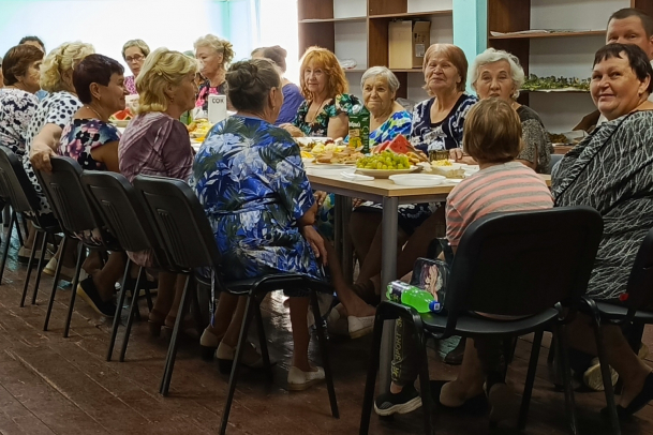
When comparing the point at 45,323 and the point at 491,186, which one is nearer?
the point at 491,186

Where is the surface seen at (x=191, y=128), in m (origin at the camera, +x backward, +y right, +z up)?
(-5.82, -0.79, 0.52)

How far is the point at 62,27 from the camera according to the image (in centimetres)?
1137

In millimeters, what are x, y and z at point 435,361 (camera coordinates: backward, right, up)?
(-4151, 451, -594)

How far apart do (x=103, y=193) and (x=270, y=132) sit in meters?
0.82

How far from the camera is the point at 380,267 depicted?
470 centimetres

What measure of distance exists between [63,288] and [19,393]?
1826mm

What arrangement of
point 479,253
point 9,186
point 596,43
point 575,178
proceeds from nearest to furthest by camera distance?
point 479,253 < point 575,178 < point 9,186 < point 596,43

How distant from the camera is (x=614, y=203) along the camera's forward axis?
3162 mm

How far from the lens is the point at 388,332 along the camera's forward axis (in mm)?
3607

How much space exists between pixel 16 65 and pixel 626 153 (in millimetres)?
4001

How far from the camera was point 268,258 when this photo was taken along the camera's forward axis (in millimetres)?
3502

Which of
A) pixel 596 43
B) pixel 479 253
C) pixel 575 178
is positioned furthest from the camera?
pixel 596 43

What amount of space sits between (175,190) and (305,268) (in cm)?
56

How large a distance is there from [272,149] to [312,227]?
0.34 metres

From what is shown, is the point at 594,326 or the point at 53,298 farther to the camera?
the point at 53,298

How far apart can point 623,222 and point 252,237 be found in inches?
48.9

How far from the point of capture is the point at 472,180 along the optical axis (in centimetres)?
309

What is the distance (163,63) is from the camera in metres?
4.18

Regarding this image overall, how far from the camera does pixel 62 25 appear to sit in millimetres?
11370

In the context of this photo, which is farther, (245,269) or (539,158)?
(539,158)

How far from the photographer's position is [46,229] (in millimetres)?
4933

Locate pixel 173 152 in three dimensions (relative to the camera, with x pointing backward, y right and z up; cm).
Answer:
(-409, -63, 26)
